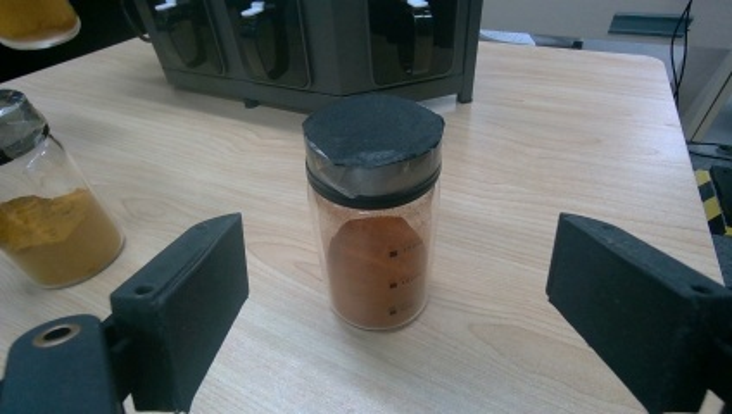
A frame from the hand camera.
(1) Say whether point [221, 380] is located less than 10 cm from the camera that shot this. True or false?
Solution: False.
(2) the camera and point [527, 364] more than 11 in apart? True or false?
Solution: False.
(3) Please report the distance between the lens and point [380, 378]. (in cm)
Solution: About 19 cm.
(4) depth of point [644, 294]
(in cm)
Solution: Depth: 7 cm.
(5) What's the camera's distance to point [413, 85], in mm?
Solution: Depth: 394 mm.
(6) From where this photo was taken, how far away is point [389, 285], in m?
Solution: The depth is 0.19 m.
